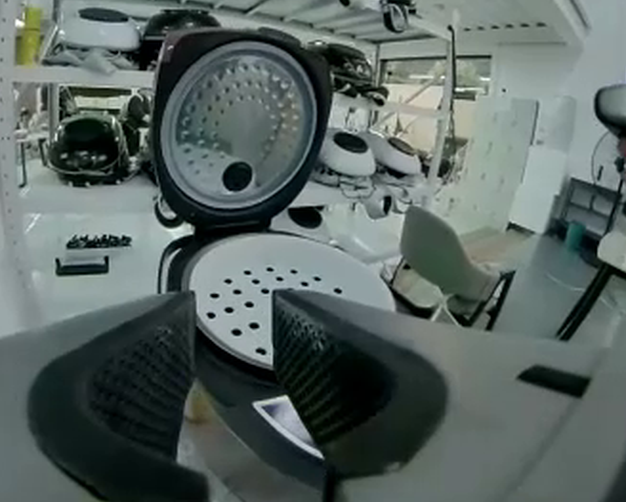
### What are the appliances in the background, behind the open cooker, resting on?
White shelves

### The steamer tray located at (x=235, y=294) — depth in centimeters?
Around 32.2 cm.

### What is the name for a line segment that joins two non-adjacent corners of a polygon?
It is called a diagonal.

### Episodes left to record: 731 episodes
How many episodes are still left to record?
731 episodes

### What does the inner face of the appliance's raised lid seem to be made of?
Shiny metal

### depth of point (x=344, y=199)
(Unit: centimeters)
Around 135.5 cm.

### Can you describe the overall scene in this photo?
A two-jawed gripper is in front of an open, dark rice-cooker-like appliance with a white perforated tray across its top. Behind it, white shelves hold more black and white devices. To the right, a chair stands in a bright room with pale cabinets.

